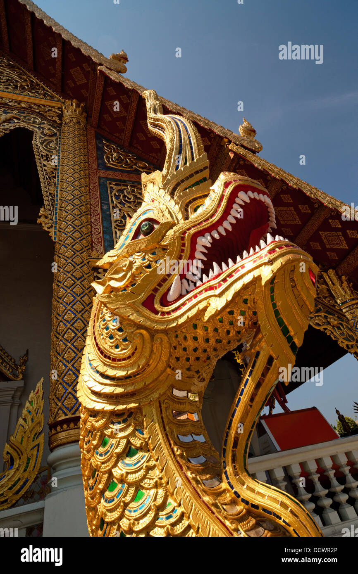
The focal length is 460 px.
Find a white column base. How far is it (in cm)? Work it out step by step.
Pixel: (65, 494)
Opposite edges: (65, 535), (66, 444)
Apparent span = sqrt((66 - 65)^2 + (535 - 444)^2) = 91 px
Physical span: about 84.9 cm
Depth = focal length * physical span / apparent span = 460 * 84.9 / 91 = 429.2 cm
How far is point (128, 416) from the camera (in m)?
3.039
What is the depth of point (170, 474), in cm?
274.4
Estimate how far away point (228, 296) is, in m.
2.798
